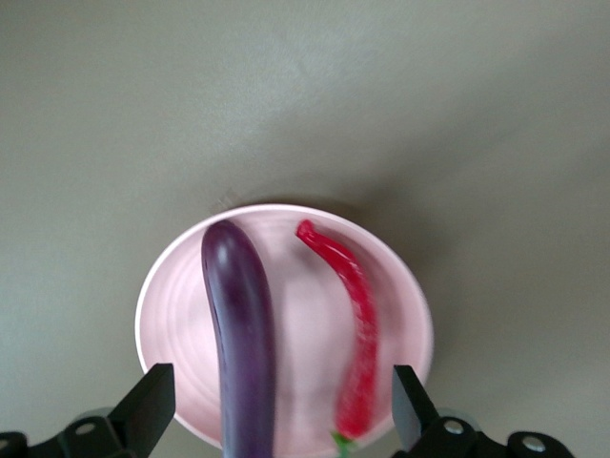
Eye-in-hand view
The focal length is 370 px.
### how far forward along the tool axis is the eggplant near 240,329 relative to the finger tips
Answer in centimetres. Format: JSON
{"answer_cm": 7}

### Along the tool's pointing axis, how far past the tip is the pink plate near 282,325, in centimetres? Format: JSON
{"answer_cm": 10}

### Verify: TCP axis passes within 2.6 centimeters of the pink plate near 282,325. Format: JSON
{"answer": true}

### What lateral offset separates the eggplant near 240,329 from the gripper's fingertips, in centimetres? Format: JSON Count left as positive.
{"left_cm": 3}

